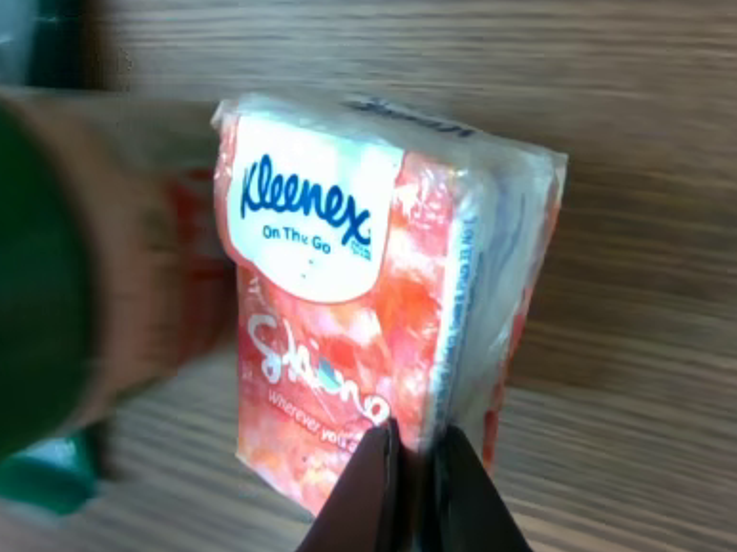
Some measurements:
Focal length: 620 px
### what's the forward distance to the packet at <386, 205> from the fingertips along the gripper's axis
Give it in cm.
Around 0.8 cm.

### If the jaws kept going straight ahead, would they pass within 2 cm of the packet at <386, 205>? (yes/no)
No.

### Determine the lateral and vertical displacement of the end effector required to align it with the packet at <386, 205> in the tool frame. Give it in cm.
Left by 0.4 cm, then up by 3.8 cm.

